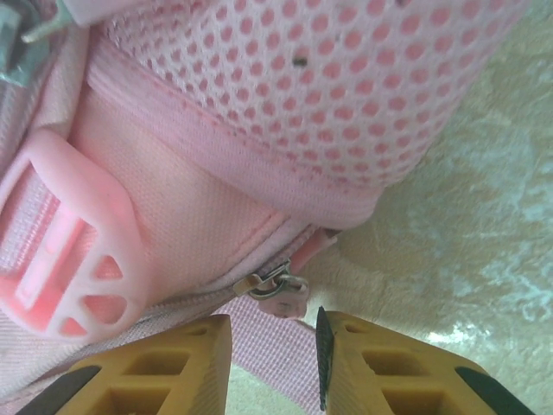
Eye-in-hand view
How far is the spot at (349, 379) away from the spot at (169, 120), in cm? About 5.6cm.
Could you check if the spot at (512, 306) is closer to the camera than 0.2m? Yes.
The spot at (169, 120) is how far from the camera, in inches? About 2.3in.
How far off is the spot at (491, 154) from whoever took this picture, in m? About 0.083m.
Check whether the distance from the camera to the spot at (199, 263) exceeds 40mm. Yes.
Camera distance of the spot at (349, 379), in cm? About 6.0cm.
